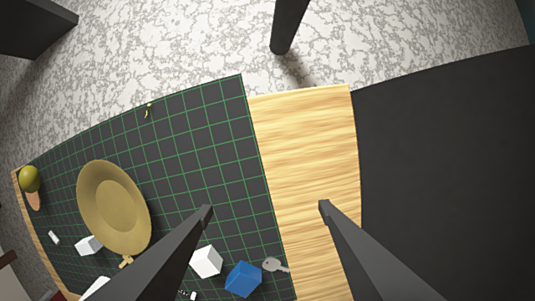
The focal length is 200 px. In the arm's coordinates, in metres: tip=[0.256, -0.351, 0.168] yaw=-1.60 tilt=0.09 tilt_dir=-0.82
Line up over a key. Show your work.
Key: at (273, 264)
Where the gripper would land: (262, 169)
Error right in the picture ≈ 0.007 m
Error up in the picture ≈ -0.143 m
Picture right, in the arm's axes = (cos(yaw), sin(yaw)) = (cos(-1.60), sin(-1.60)) = (-0.029, -1.000)
Picture up, in the arm's axes = (-sin(yaw), cos(yaw)) = (1.000, -0.029)
Move = error right · picture right + error up · picture up = 0.007 · (-0.029, -1.000) + (-0.143) · (1.000, -0.029) = (-0.143, -0.003) m
Target = tip + move = (0.256, -0.351) + (-0.143, -0.003) = (0.113, -0.354) m
Length of the move = √((-0.143)² + (-0.003)²) = 0.143 m
Lined up already (within 0.02 m)? 0.143 ≥ 0.02, so no
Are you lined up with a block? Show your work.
Block: at (206, 262)
Where the gripper would land: (262, 169)
Error right in the picture ≈ -0.080 m
Error up in the picture ≈ -0.113 m
Picture right, in the arm's axes = (cos(yaw), sin(yaw)) = (cos(-1.60), sin(-1.60)) = (-0.029, -1.000)
Picture up, in the arm's axes = (-sin(yaw), cos(yaw)) = (1.000, -0.029)
Move = error right · picture right + error up · picture up = -0.080 · (-0.029, -1.000) + (-0.113) · (1.000, -0.029) = (-0.111, 0.083) m
Target = tip + move = (0.256, -0.351) + (-0.111, 0.083) = (0.145, -0.268) m
Length of the move = √((-0.111)² + 0.083²) = 0.139 m
Lined up (within 0.02 m)? 0.139 ≥ 0.02, so no
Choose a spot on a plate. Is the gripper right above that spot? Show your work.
Plate: at (113, 207)
Where the gripper would land: (262, 169)
Error right in the picture ≈ -0.234 m
Error up in the picture ≈ -0.050 m
Picture right, in the arm's axes = (cos(yaw), sin(yaw)) = (cos(-1.60), sin(-1.60)) = (-0.029, -1.000)
Picture up, in the arm's axes = (-sin(yaw), cos(yaw)) = (1.000, -0.029)
Move = error right · picture right + error up · picture up = -0.234 · (-0.029, -1.000) + (-0.050) · (1.000, -0.029) = (-0.043, 0.235) m
Target = tip + move = (0.256, -0.351) + (-0.043, 0.235) = (0.213, -0.116) m
Length of the move = √((-0.043)² + 0.235²) = 0.239 m
Lined up (within 0.02 m)? 0.239 ≥ 0.02, so no
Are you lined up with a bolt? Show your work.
Bolt: at (188, 293)
Where the gripper would land: (262, 169)
Error right in the picture ≈ -0.137 m
Error up in the picture ≈ -0.207 m
Picture right, in the arm's axes = (cos(yaw), sin(yaw)) = (cos(-1.60), sin(-1.60)) = (-0.029, -1.000)
Picture up, in the arm's axes = (-sin(yaw), cos(yaw)) = (1.000, -0.029)
Move = error right · picture right + error up · picture up = -0.137 · (-0.029, -1.000) + (-0.207) · (1.000, -0.029) = (-0.203, 0.143) m
Target = tip + move = (0.256, -0.351) + (-0.203, 0.143) = (0.053, -0.208) m
Length of the move = √((-0.203)² + 0.143²) = 0.248 m
Lined up (within 0.02 m)? 0.248 ≥ 0.02, so no
